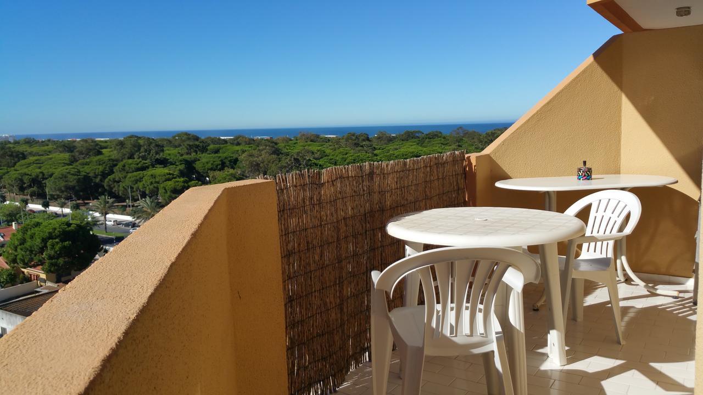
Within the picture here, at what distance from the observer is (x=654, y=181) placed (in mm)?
4285

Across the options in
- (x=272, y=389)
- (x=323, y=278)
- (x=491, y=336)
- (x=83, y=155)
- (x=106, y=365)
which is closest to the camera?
(x=106, y=365)

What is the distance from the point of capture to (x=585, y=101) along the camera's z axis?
204 inches

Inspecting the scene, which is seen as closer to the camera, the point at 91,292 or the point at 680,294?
the point at 91,292

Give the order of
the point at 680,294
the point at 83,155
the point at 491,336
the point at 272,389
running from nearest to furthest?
the point at 491,336
the point at 272,389
the point at 680,294
the point at 83,155

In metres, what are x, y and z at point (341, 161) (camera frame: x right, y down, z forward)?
(-0.60, -2.26, 31.89)

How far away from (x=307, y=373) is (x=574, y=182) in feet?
9.44

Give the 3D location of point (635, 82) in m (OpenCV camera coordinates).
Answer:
(2.77, -1.12, 5.01)

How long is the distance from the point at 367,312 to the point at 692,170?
3.46m

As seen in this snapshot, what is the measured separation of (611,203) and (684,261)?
1649mm

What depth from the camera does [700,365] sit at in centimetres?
101

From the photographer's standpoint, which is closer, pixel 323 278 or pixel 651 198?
pixel 323 278

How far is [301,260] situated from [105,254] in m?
1.71

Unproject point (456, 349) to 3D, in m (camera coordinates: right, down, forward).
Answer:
(0.44, 0.64, 2.17)

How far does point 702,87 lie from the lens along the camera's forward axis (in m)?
4.71

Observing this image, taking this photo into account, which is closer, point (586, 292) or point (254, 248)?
point (254, 248)

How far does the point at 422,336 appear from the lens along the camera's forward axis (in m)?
2.24

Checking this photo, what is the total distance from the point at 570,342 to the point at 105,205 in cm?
3966

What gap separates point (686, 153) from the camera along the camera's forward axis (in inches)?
189

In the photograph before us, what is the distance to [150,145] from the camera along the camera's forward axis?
4244 cm

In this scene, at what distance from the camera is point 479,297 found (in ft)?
7.27

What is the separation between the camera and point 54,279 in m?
34.2

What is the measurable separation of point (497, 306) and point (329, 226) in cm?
110
